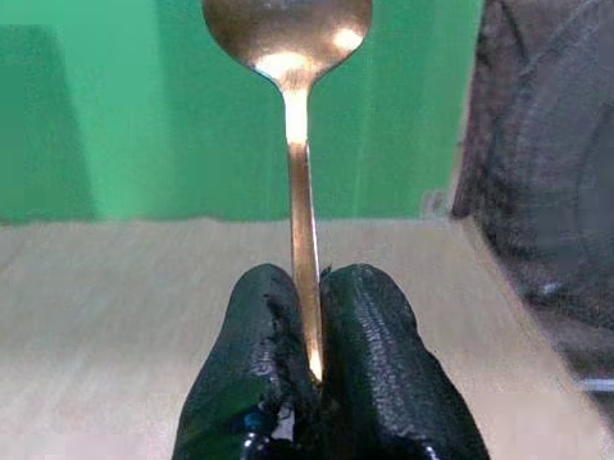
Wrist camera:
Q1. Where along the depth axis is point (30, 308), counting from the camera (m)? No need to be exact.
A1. Maybe 0.37 meters.

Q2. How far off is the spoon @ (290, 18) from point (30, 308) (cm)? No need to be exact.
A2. Looks like 34 centimeters.

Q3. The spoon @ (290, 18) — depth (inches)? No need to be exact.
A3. Around 5 inches.

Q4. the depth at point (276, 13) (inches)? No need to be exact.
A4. The camera is 5 inches from point (276, 13).

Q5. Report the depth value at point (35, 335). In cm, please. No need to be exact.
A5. Somewhere near 35 centimeters.

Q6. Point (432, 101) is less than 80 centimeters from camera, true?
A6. Yes.

